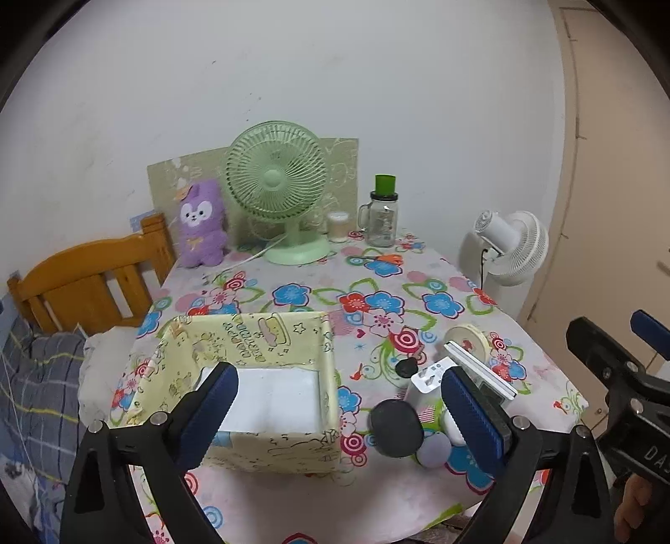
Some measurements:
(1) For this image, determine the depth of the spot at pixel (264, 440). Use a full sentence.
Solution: The distance between the camera and the spot at pixel (264, 440) comes out to 16.3 centimeters.
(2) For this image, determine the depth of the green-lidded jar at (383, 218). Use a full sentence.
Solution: The distance between the camera and the green-lidded jar at (383, 218) comes out to 63.1 centimeters.
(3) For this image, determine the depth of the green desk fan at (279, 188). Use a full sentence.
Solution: The distance between the camera and the green desk fan at (279, 188) comes out to 45.4 centimeters.
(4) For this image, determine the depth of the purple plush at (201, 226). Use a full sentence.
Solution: The distance between the camera and the purple plush at (201, 226) comes out to 55.3 centimeters.
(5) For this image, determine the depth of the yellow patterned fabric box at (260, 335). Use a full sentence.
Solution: The distance between the camera and the yellow patterned fabric box at (260, 335) comes out to 29.7 centimeters.
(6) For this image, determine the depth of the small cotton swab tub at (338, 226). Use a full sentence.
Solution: The distance between the camera and the small cotton swab tub at (338, 226) comes out to 68.1 centimeters.
